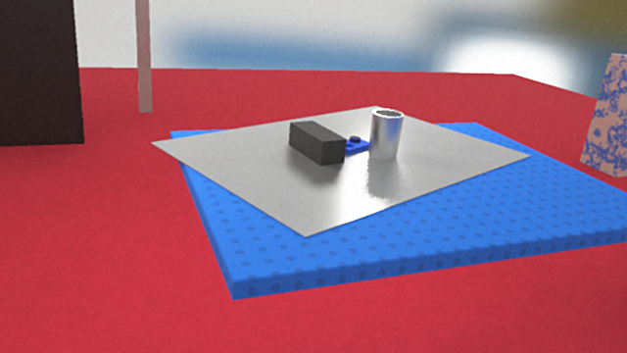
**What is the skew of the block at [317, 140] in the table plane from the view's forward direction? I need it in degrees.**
approx. 33 deg

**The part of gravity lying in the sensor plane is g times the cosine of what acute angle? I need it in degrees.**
approx. 22 deg

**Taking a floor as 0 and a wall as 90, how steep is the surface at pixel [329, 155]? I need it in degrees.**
approx. 90 deg

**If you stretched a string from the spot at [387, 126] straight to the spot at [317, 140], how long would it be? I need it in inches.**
approx. 5.4 inches

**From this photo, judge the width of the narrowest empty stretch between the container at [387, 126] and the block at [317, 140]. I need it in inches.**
approx. 2.7 inches

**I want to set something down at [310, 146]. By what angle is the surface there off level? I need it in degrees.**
approx. 90 deg

